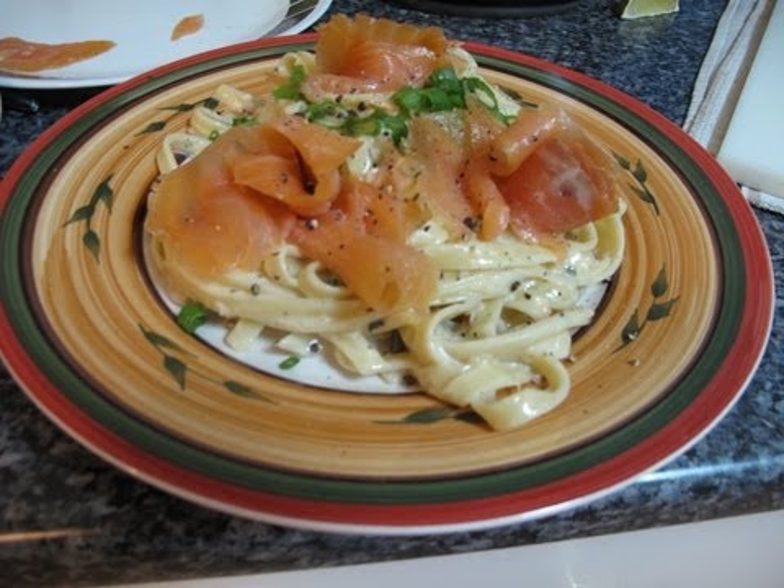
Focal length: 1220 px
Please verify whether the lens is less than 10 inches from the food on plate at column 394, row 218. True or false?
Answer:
false
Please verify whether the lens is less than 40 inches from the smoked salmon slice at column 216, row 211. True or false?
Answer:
true
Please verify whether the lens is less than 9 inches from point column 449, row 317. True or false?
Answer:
false
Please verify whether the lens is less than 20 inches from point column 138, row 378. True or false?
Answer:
true
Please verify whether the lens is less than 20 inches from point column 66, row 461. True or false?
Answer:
true
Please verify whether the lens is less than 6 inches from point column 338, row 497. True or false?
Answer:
false
